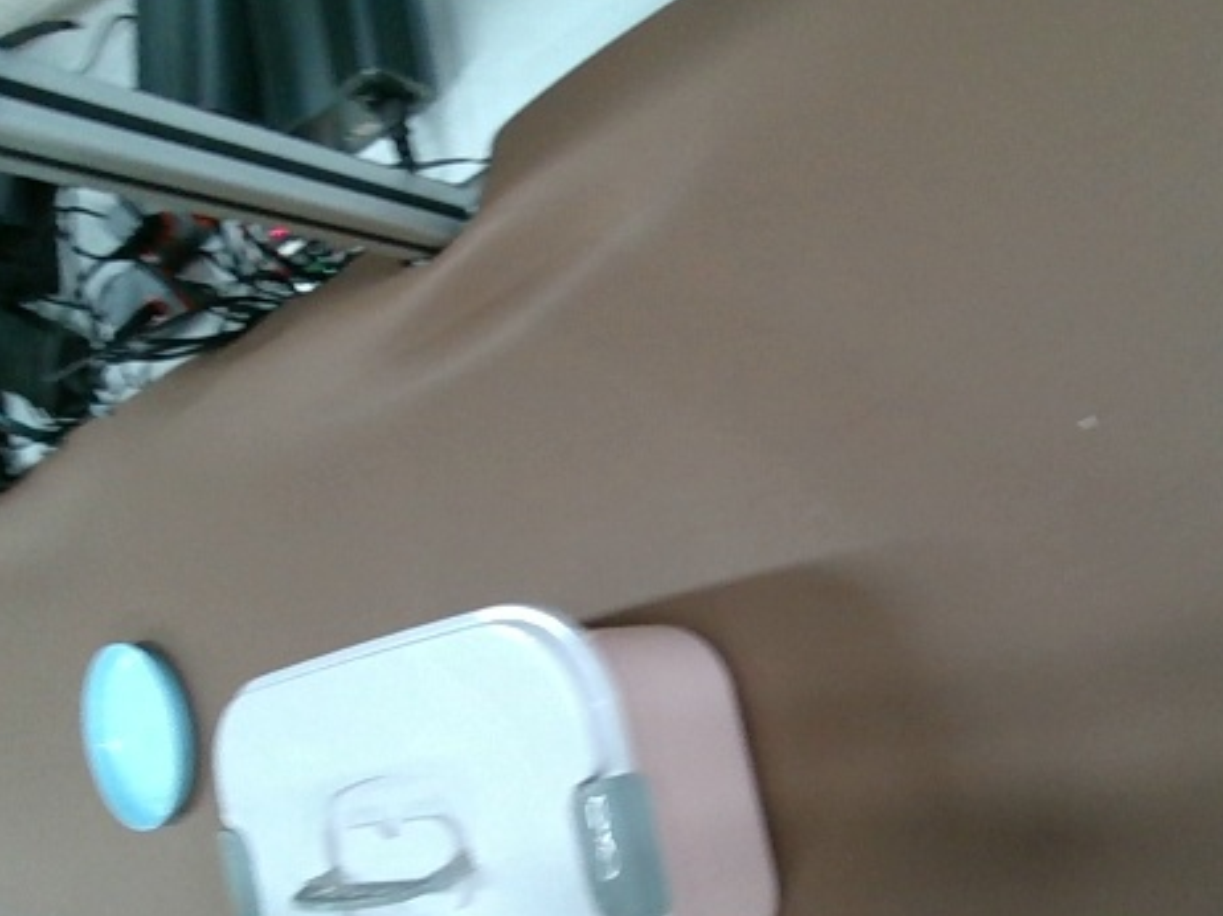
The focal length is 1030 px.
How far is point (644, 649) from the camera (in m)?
0.523
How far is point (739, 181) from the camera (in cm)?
55.4
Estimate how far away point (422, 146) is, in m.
0.700
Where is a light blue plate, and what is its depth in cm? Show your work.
Pixel: (133, 710)
Opposite edges: (129, 645), (148, 829)
Apparent size = sqrt((148 - 129)^2 + (829 - 645)^2) = 185 px
Physical size: about 18.5 cm
Distance = focal length * physical size / apparent size = 1030 * 18.5 / 185 = 103.0 cm
